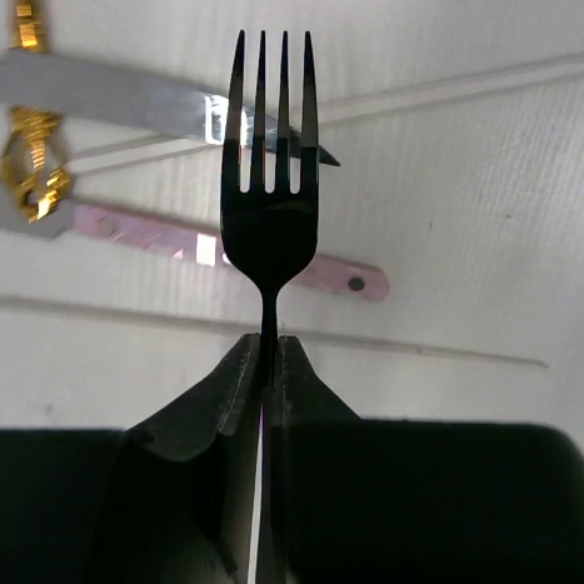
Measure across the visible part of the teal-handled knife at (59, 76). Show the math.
Actual size ≈ 1.8 cm
Opposite edges: (52, 111), (63, 57)
Size in the image = √((63 − 52)² + (111 − 57)²) = 55 px
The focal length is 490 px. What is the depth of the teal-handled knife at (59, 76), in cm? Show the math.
Depth = focal length × actual size / size in the image = 490 × 1.8 / 55 = 16.0 cm
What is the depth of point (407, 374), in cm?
19.5
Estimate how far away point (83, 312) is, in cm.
19.6
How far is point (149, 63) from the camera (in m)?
0.16
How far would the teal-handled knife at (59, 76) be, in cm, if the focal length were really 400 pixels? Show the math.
Depth = focal length × actual size / size in the image = 400 × 1.8 / 55 = 13.1 cm
